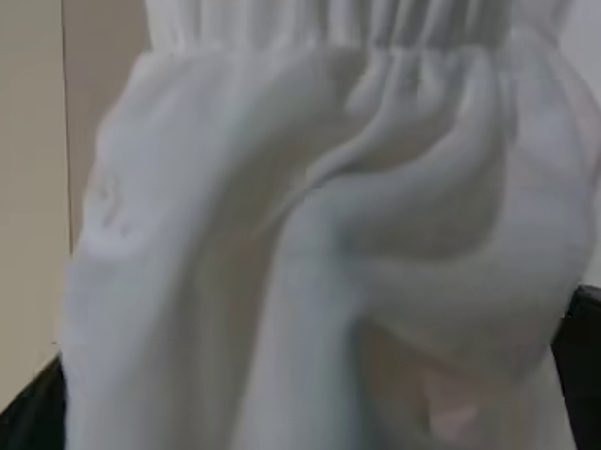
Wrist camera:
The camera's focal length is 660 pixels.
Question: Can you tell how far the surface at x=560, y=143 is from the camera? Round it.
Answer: The depth of the surface at x=560, y=143 is 9 centimetres.

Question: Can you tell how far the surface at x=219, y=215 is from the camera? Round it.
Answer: The depth of the surface at x=219, y=215 is 7 centimetres.

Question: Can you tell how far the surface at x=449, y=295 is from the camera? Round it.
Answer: The depth of the surface at x=449, y=295 is 7 centimetres.

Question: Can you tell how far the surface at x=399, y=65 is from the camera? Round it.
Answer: The depth of the surface at x=399, y=65 is 8 centimetres.

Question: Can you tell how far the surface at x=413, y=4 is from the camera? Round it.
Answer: The depth of the surface at x=413, y=4 is 8 centimetres.

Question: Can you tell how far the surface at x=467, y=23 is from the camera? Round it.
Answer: The depth of the surface at x=467, y=23 is 8 centimetres.

